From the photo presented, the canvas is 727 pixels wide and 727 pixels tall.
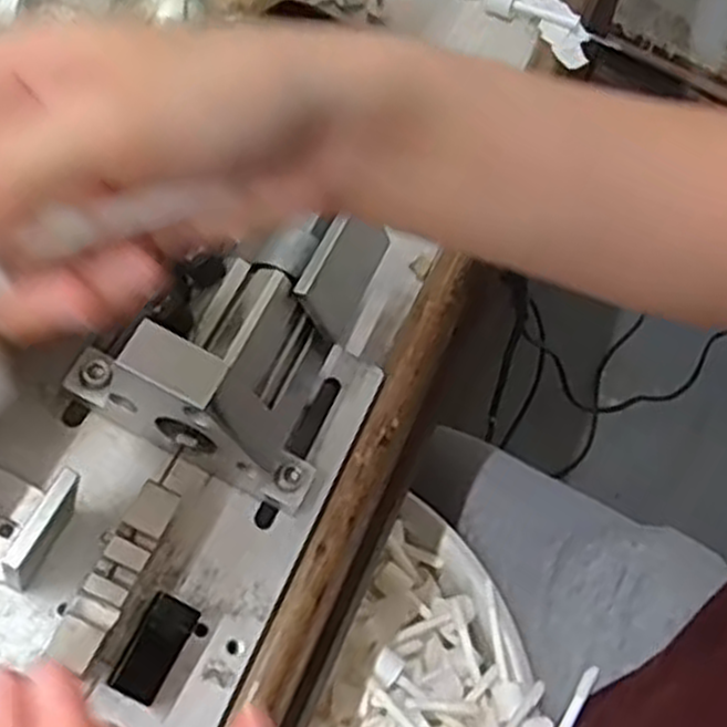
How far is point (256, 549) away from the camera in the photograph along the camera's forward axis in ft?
1.26

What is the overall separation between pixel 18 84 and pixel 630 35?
1623mm

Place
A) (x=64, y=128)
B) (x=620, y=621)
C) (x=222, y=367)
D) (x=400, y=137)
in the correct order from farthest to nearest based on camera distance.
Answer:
(x=620, y=621) > (x=222, y=367) > (x=400, y=137) > (x=64, y=128)

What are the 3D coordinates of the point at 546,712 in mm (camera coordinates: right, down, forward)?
(107, 202, 528)

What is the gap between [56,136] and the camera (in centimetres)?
19.2

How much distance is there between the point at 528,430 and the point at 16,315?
0.90 metres

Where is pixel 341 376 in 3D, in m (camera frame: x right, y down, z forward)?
(-0.010, 0.006, 0.423)

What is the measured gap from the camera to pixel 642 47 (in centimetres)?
157.9

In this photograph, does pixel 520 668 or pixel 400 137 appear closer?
pixel 400 137

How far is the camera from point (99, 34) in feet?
0.68

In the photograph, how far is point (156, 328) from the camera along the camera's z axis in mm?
331

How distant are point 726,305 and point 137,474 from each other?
0.798 feet

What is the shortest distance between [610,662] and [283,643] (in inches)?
8.75

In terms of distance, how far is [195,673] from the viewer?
362 millimetres

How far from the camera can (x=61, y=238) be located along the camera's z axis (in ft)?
0.71

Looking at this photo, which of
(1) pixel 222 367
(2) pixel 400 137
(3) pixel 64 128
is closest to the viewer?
(3) pixel 64 128

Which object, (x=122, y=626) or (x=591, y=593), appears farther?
(x=591, y=593)

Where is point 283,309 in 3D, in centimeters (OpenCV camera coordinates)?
(-3.2, -2.2, 36.5)

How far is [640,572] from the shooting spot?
526 millimetres

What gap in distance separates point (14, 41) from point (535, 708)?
1.513ft

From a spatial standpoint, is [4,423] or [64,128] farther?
[4,423]

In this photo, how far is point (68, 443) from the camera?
375 millimetres

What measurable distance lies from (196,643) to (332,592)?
6.3cm
